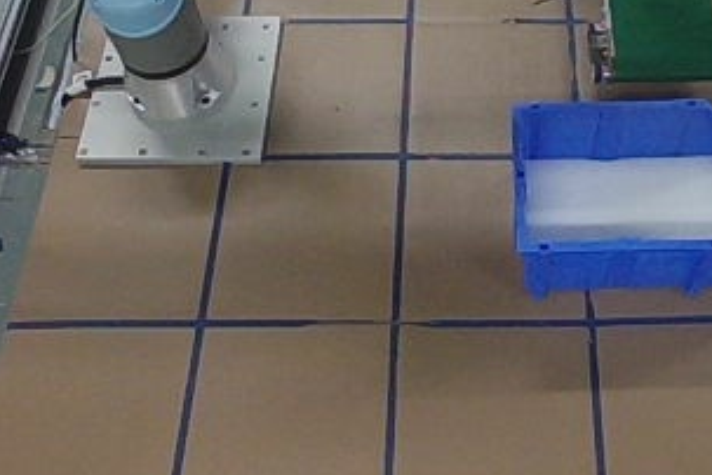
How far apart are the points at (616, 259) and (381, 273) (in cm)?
29.6
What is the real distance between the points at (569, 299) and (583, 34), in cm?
40.6
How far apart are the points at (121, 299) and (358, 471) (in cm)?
37.5
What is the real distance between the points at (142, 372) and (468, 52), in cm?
61.5
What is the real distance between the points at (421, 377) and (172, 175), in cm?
44.5
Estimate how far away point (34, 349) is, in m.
1.053
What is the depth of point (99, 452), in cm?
98.6
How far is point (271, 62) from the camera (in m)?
1.253
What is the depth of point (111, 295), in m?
1.085
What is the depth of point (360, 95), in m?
1.234
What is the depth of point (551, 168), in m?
1.132
